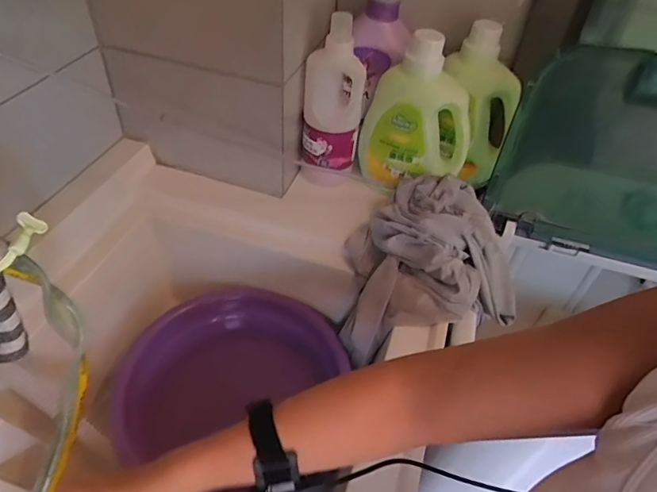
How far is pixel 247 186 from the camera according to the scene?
847 mm

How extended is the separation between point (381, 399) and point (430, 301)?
349 mm

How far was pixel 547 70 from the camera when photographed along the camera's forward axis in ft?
2.21

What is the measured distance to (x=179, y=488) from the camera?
0.39 metres

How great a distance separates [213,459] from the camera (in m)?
0.40

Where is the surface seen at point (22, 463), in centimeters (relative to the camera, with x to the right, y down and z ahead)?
(-35.7, 25.3, 55.9)

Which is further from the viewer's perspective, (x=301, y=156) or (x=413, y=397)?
(x=301, y=156)

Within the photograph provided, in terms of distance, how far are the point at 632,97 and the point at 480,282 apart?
331 millimetres

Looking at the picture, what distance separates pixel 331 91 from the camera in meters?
0.78

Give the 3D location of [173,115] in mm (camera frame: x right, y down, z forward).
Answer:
(-255, -214, 786)

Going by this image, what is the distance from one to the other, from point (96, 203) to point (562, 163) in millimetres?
792

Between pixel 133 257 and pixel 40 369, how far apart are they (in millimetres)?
226

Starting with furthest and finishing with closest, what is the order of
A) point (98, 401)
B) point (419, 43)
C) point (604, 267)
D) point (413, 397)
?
point (604, 267) → point (98, 401) → point (419, 43) → point (413, 397)

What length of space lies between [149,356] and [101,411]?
116 mm

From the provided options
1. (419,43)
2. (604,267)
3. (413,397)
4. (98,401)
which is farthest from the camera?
(604,267)

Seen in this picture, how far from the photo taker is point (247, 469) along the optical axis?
396 millimetres

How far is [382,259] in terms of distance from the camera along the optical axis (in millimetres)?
745

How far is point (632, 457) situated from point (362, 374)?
19.6cm

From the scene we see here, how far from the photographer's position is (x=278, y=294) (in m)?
0.82

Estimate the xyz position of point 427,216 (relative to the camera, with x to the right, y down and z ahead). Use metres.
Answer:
(0.145, -0.044, 0.702)

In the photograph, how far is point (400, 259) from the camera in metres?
0.72

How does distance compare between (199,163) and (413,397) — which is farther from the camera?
(199,163)
